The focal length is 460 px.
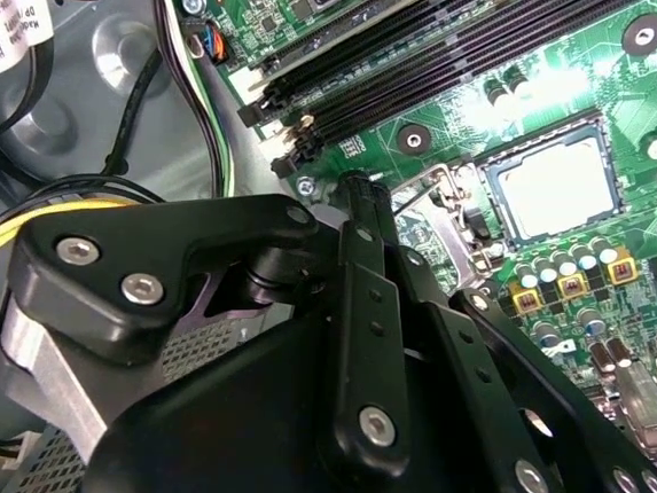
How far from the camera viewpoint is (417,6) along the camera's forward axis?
130mm

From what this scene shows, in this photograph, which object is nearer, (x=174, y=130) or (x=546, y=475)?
(x=546, y=475)

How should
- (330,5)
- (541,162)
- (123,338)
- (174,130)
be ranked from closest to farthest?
(123,338)
(330,5)
(541,162)
(174,130)

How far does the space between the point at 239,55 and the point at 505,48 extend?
0.085 metres

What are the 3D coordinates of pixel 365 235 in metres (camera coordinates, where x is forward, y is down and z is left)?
(0.122, -0.003, -0.010)

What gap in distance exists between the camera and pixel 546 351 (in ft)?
0.693

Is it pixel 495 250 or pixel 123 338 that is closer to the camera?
pixel 123 338

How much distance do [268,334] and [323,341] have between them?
0.010m

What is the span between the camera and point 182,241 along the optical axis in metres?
0.086

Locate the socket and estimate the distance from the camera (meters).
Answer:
(603,206), 0.162 meters

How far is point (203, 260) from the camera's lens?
0.092 meters

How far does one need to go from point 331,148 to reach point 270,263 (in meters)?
0.071

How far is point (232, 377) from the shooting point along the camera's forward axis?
69 mm

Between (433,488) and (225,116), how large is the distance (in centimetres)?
14.4

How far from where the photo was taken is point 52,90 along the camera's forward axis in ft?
0.572

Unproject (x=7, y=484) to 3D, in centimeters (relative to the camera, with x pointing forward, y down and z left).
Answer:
(14.0, 7.3, 9.8)

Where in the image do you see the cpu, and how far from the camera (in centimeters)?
(552, 182), 15.8 centimeters

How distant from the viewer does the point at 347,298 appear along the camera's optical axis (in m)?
0.089

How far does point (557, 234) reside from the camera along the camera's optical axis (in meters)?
0.172
